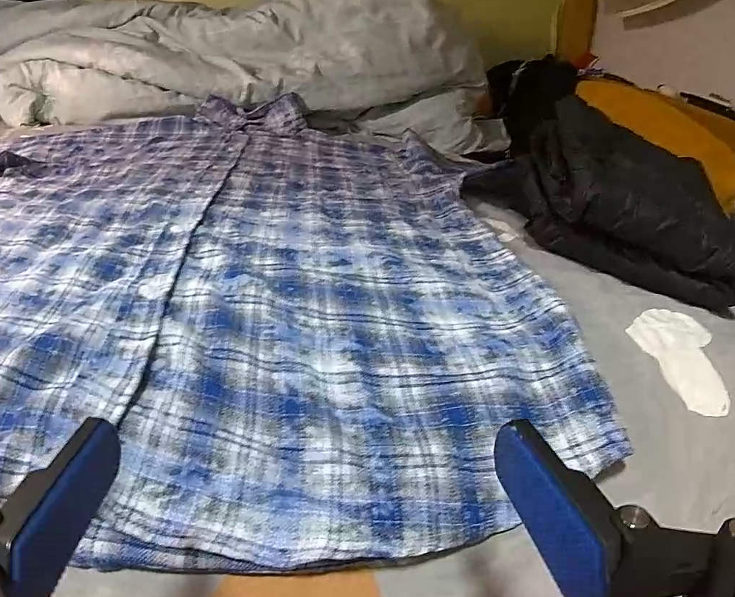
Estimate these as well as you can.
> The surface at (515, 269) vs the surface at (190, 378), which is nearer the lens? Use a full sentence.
Of the two, the surface at (515, 269) and the surface at (190, 378), the one nearest the camera is the surface at (190, 378).
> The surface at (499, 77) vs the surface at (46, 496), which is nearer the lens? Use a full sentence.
Of the two, the surface at (499, 77) and the surface at (46, 496), the one nearest the camera is the surface at (46, 496).
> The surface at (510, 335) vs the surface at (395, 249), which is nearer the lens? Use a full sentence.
Of the two, the surface at (510, 335) and the surface at (395, 249), the one nearest the camera is the surface at (510, 335).
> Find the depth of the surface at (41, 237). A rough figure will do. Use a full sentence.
The surface at (41, 237) appears at a camera distance of 316 millimetres.
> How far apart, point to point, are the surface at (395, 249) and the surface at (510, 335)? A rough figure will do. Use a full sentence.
The actual distance between the surface at (395, 249) and the surface at (510, 335) is close to 146 millimetres.
